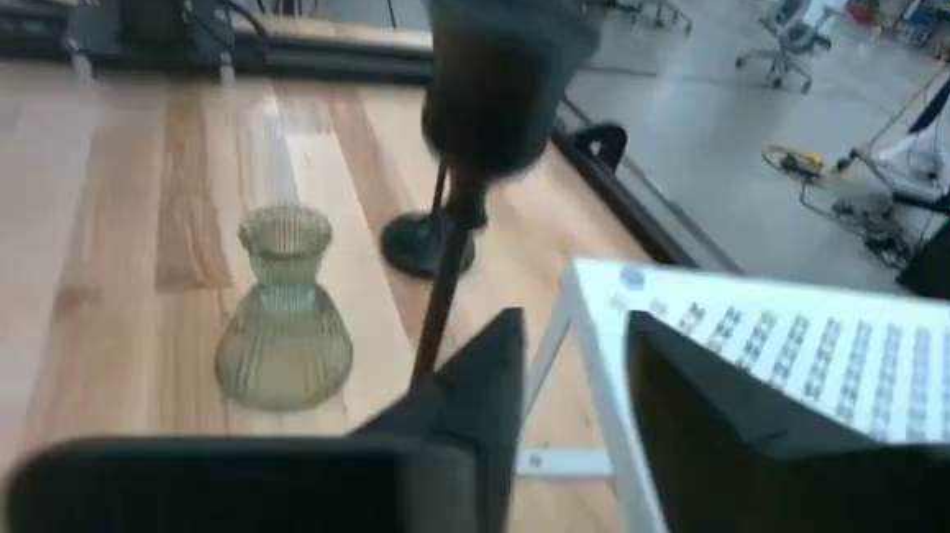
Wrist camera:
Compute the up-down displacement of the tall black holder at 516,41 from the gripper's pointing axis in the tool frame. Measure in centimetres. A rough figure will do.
Up by 6 centimeters.
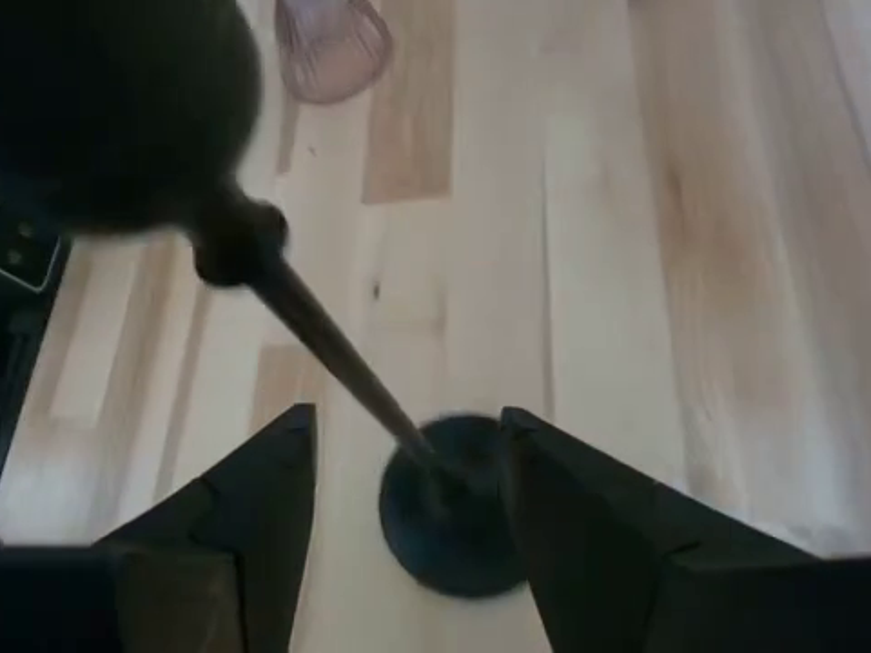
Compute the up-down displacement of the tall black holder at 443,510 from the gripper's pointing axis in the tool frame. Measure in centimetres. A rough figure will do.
Down by 8 centimeters.
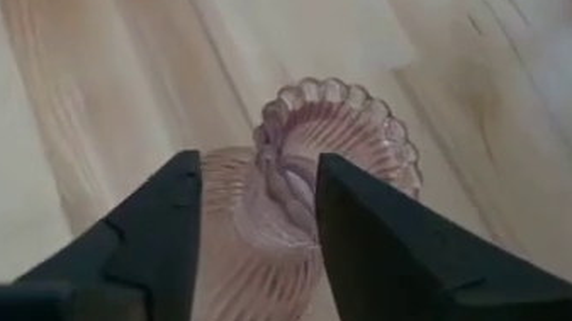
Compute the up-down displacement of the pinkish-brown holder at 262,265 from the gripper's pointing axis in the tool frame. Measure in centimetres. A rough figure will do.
Down by 4 centimeters.
